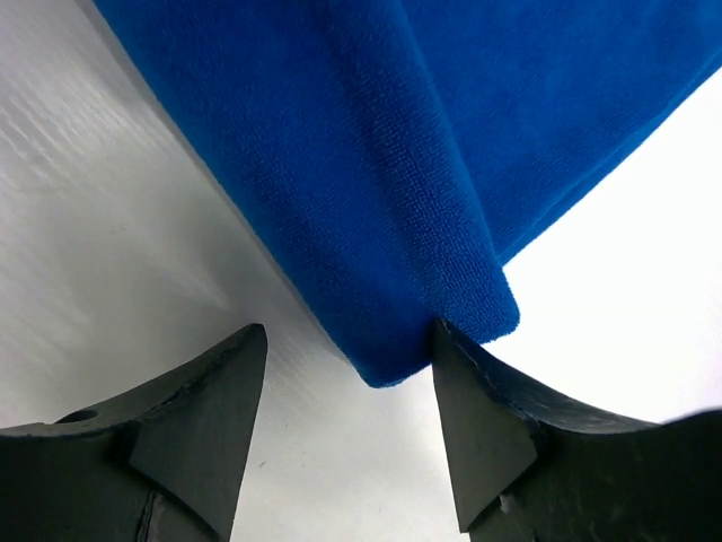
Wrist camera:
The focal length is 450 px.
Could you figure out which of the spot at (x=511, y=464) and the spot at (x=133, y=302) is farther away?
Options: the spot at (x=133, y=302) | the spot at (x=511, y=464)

the spot at (x=133, y=302)

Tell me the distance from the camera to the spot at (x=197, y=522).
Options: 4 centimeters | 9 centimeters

9 centimeters

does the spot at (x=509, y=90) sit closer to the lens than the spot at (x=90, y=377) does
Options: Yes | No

No

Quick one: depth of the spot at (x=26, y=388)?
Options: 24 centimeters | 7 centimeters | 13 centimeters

13 centimeters

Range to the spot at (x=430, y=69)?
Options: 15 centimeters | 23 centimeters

15 centimeters

